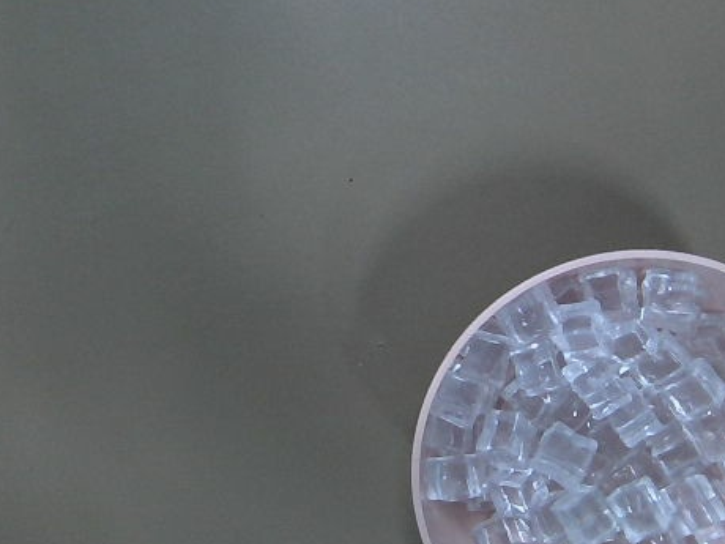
Seen from the camera, point (x=602, y=112) lies at a depth of 16 inches.
The scene depth at point (x=260, y=467) is 17 inches.
Going straight from point (x=694, y=413) to point (x=582, y=100) covers 7 inches.
Point (x=415, y=536) has a depth from the camera of 17 inches.
Point (x=582, y=100) is at a depth of 16 inches.
Point (x=249, y=234) lies at roughly 16 inches from the camera.
